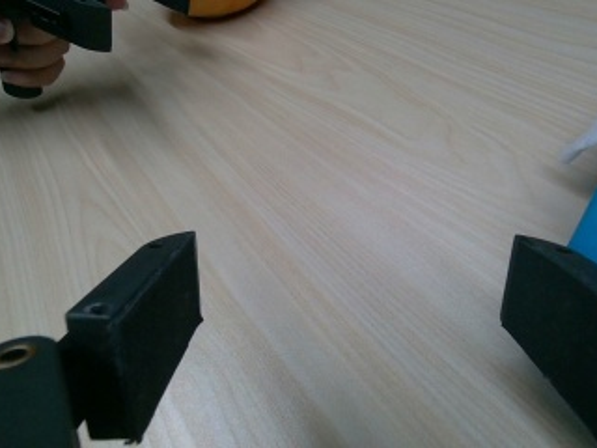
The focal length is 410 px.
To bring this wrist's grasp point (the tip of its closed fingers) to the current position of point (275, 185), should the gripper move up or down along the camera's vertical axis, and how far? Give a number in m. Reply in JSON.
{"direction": "up", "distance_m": 0.026}

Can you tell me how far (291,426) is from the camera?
13.4 centimetres

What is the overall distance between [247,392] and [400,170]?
0.413ft

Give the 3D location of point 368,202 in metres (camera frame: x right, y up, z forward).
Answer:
(0.033, 0.010, 0.193)

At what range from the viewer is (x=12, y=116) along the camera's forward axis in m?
0.322

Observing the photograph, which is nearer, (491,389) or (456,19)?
(491,389)

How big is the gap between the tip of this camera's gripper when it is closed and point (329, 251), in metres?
0.066

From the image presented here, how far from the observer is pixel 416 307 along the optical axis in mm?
153

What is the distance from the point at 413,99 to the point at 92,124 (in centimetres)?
22.1

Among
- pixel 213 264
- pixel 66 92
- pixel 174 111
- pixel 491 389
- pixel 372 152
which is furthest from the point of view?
pixel 66 92

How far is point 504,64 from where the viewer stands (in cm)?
24.7

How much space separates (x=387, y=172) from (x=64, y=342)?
167 millimetres

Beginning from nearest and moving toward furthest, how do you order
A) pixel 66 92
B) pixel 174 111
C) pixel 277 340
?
pixel 277 340 < pixel 174 111 < pixel 66 92

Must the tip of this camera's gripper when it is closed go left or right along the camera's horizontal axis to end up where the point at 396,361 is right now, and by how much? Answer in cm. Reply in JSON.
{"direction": "right", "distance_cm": 2.2}

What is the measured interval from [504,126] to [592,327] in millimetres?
171

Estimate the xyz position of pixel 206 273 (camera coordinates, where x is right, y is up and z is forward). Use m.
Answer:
(-0.041, -0.022, 0.183)

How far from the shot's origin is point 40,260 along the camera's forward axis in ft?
0.686

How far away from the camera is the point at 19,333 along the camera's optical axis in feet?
0.591

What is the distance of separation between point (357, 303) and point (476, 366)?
48 mm

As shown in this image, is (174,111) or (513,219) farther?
(174,111)

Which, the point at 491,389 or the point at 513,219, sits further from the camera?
the point at 513,219

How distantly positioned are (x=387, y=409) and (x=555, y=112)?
179 millimetres

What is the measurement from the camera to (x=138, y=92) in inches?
12.19

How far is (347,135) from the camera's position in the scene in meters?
0.230

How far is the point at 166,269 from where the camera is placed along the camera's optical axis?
3.16 inches

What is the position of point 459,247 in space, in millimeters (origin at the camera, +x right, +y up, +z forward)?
(67, -10, 167)

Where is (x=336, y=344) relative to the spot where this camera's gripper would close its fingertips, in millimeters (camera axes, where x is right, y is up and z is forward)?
(2, -38, 38)
